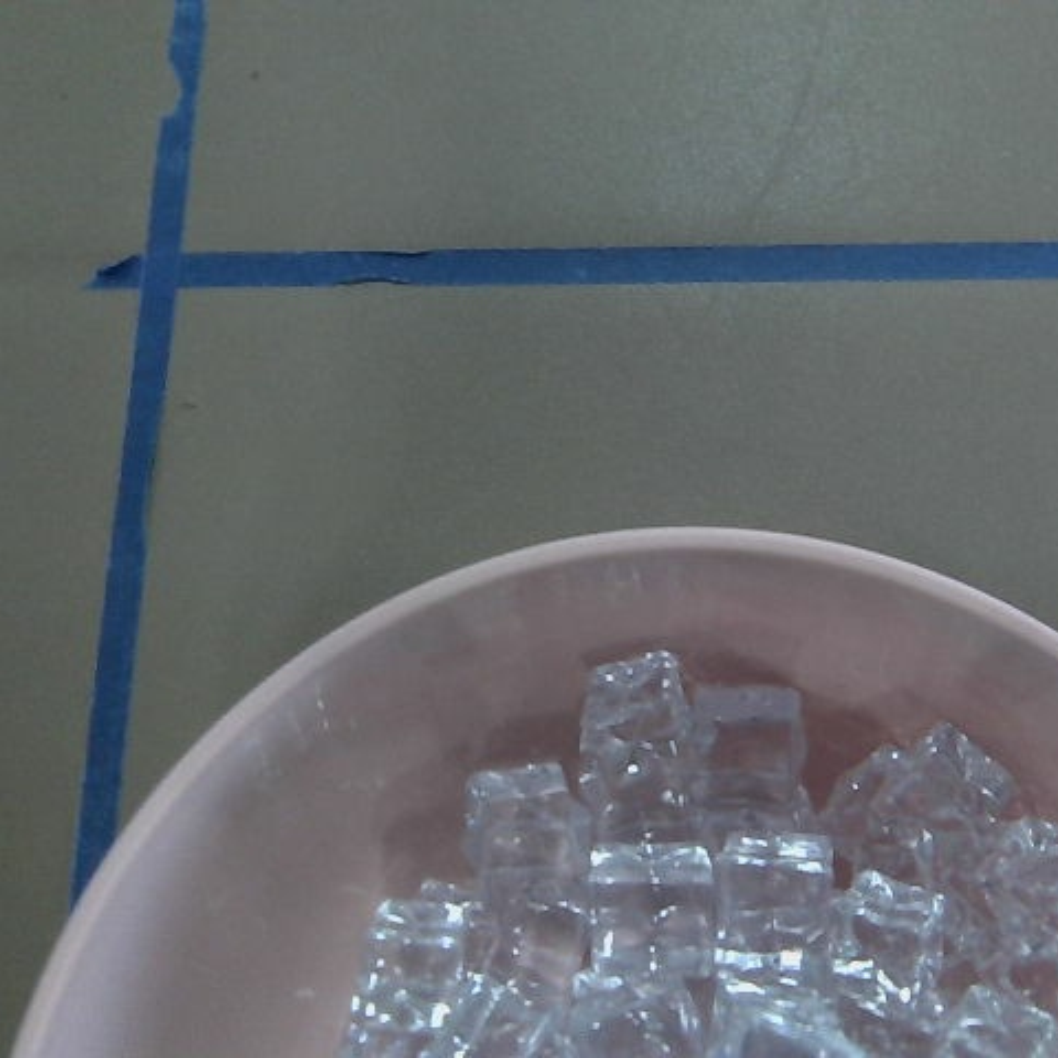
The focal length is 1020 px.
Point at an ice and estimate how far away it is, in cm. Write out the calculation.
Location: (651, 891)
Opposite edges: (594, 910), (713, 910)
Apparent span = 713 - 594 = 119 px
Actual span ≈ 2.3 cm
Depth = focal length × actual span / apparent span = 1020 × 2.3 / 119 = 19.7 cm
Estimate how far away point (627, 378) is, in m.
0.267
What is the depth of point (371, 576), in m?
0.261
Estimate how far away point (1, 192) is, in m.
0.283
